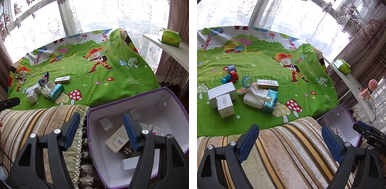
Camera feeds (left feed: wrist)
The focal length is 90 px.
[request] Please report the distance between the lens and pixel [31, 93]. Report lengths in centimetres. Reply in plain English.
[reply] Pixel [31, 93] appears at a camera distance of 33.0 centimetres.
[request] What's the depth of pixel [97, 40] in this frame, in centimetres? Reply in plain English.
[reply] Looking through the camera, pixel [97, 40] is about 57.9 centimetres away.
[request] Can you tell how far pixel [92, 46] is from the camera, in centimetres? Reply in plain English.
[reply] From where the picture was taken, pixel [92, 46] is about 56.9 centimetres away.
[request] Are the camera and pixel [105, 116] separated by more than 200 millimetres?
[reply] Yes.
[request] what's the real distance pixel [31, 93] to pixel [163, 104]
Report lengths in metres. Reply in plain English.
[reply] As the crow flies, pixel [31, 93] to pixel [163, 104] is 0.574 metres.
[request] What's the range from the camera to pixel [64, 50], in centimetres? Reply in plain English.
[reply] Looking through the camera, pixel [64, 50] is about 62.5 centimetres away.
